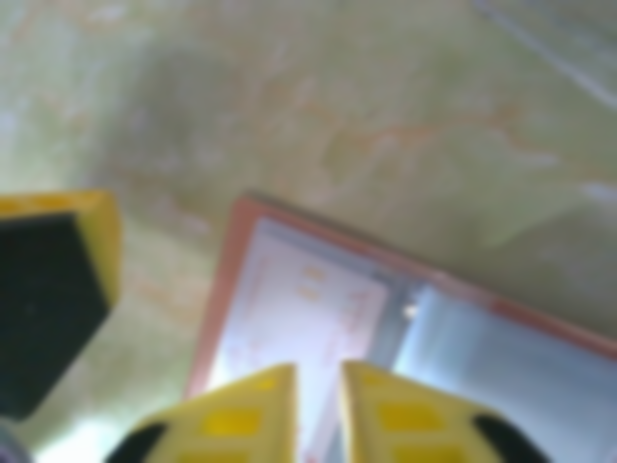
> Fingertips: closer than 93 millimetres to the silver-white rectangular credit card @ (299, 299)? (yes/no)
Yes
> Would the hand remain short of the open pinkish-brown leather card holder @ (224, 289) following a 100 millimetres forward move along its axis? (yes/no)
No
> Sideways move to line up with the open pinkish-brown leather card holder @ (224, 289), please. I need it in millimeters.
40 millimetres to the left to line up with the open pinkish-brown leather card holder @ (224, 289).
